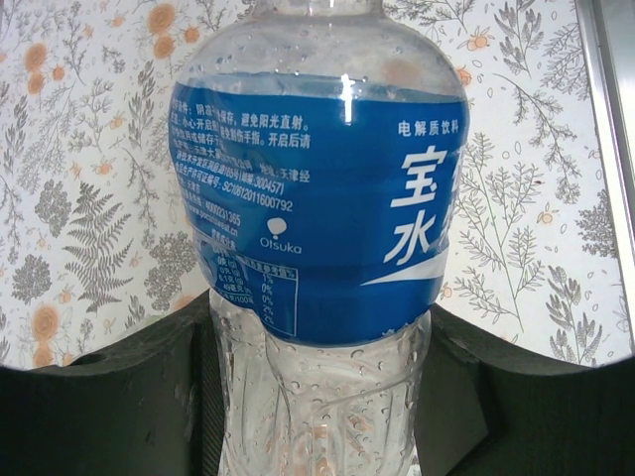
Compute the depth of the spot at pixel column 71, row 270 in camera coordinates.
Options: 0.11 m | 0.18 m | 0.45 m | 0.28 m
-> 0.45 m
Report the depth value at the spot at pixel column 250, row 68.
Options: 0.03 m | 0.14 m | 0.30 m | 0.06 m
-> 0.06 m
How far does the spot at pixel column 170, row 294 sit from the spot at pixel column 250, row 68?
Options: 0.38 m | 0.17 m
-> 0.38 m
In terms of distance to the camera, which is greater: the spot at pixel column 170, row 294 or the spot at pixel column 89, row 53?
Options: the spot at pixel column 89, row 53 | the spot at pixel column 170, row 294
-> the spot at pixel column 89, row 53
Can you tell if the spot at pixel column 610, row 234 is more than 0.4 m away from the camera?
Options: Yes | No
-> No
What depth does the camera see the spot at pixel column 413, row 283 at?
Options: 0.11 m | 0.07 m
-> 0.07 m
